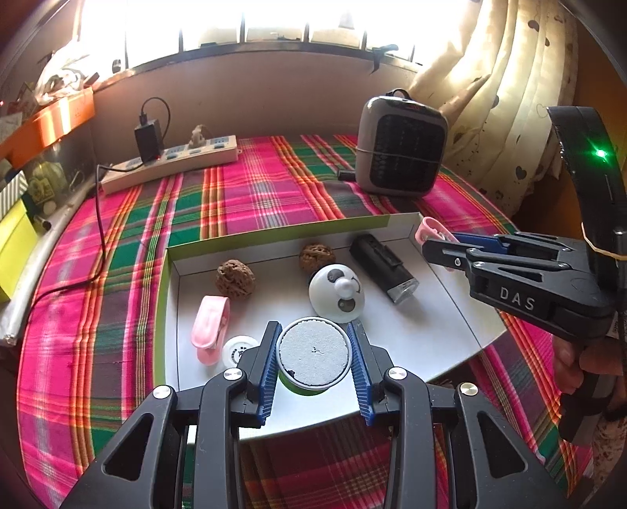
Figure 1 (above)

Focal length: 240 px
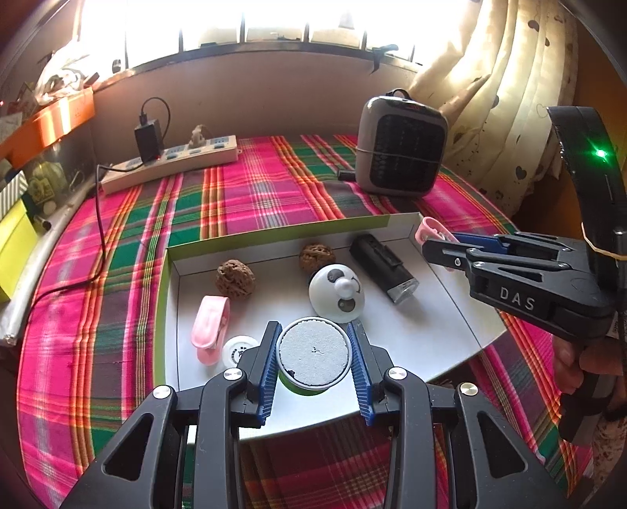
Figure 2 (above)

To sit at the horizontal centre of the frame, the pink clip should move left.
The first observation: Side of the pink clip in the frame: right.
